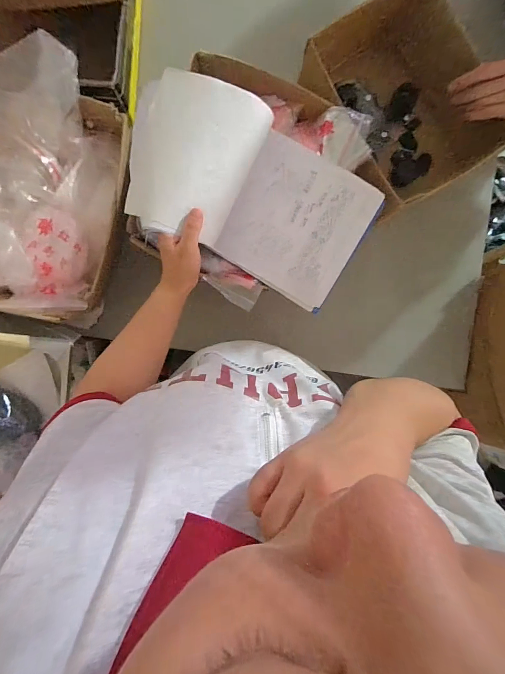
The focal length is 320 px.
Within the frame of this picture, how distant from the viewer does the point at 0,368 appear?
535 millimetres

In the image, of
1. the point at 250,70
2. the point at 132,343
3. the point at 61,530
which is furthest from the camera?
the point at 250,70

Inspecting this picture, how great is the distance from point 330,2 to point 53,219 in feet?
2.454

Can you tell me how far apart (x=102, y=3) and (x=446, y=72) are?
0.579 m

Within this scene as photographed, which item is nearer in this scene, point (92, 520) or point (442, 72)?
point (92, 520)

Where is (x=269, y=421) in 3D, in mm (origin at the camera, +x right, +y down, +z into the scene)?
(17, 81, 306)

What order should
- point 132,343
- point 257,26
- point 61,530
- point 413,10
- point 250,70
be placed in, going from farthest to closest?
point 257,26 > point 413,10 > point 250,70 > point 132,343 > point 61,530

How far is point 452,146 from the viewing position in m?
0.593

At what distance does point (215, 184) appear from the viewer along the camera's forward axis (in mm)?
459

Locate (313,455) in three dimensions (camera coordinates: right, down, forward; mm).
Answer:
(41, 78, 210)

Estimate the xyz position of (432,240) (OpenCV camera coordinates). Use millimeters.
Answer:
(368, -198, 652)

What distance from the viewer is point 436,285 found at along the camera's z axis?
0.676 m

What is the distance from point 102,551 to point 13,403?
1.490 ft

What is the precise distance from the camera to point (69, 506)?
212mm

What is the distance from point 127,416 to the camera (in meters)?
0.308

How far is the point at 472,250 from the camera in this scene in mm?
654

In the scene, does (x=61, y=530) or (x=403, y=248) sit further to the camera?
(x=403, y=248)

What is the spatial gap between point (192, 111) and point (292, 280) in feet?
0.881

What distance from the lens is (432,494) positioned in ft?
0.917

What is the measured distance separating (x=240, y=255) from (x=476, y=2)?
784mm

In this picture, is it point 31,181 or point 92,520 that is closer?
point 92,520

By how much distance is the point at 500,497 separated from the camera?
4.004 ft

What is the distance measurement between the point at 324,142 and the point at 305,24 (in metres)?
0.401
